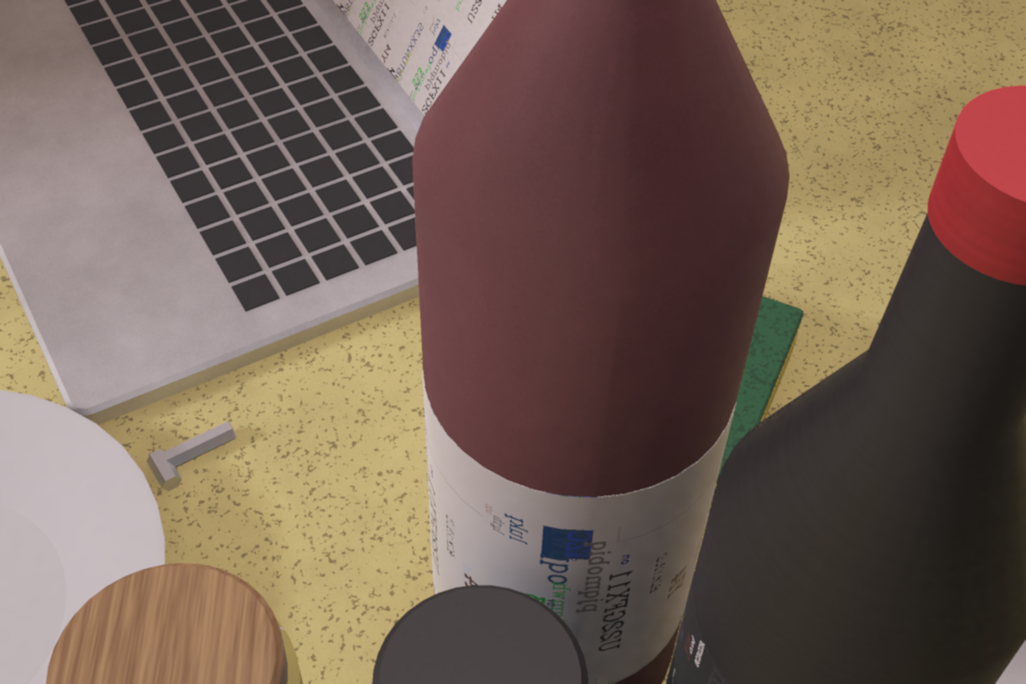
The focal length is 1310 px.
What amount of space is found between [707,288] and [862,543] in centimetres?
6.3

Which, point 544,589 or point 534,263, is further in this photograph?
point 544,589

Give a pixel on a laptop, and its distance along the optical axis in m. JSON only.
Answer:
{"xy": [211, 177], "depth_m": 0.619}

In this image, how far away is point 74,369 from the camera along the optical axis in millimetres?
543

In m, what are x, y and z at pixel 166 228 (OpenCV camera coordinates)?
(-0.157, -0.052, 0.597)

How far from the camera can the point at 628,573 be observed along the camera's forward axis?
373 millimetres

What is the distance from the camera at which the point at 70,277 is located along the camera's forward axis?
0.576m

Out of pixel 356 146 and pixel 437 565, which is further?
pixel 356 146

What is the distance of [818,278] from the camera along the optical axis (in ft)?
1.975

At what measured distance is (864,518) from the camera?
26.0 cm

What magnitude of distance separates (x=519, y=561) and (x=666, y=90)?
0.156 m

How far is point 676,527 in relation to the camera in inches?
14.49

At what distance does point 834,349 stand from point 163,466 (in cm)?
28.8

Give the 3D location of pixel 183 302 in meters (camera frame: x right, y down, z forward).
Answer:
(-0.143, -0.017, 0.568)

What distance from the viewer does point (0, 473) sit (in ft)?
1.685

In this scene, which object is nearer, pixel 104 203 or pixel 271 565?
pixel 271 565

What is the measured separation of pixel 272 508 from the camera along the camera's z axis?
516 mm

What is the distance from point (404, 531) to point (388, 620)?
39mm
